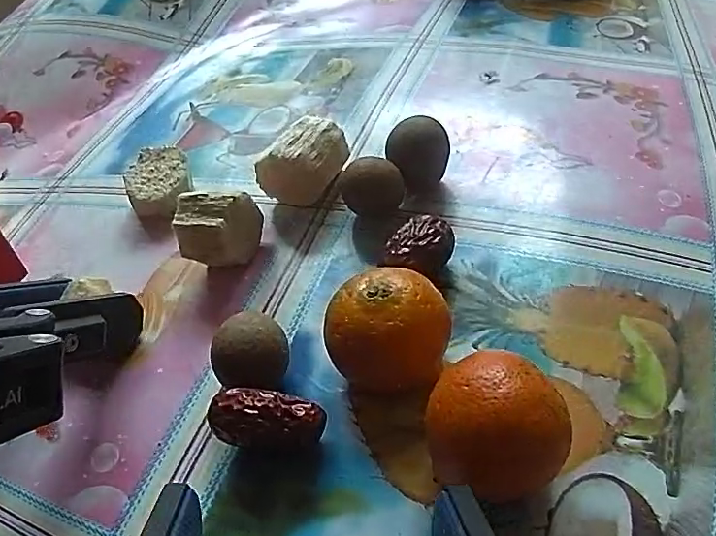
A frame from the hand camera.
Prompt: Scanning this image right to left, as in Arabic, would you reach the chunk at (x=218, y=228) before or after the centre?
Response: after

Prompt: If you cut out the bright orange at (x=499, y=425) and the chunk and pasted them in a row reversing their left-to-right order, which would be leftmost, the chunk or the bright orange at (x=499, y=425)?
Response: the bright orange

Prompt: If the robot must leave behind whichever item appears nearer the bottom of the photo, which of the bright orange at (x=499, y=425) or the chunk does it take?
Response: the chunk

Prompt: If a printed copy of the photo were rotated by 180 degrees once, where would the bright orange at (x=499, y=425) be, left or right?
Response: left

